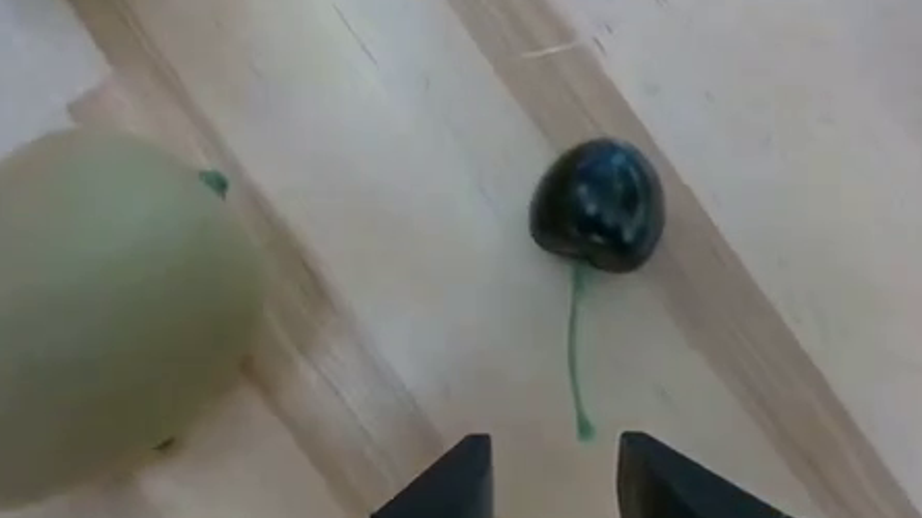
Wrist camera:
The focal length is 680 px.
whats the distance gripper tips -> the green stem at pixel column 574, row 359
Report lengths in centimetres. ~3.5 cm
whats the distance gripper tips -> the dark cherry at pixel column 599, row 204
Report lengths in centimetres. ~4.8 cm
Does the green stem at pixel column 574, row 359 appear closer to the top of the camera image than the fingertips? yes
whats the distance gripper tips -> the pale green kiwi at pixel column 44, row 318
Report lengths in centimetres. ~8.2 cm
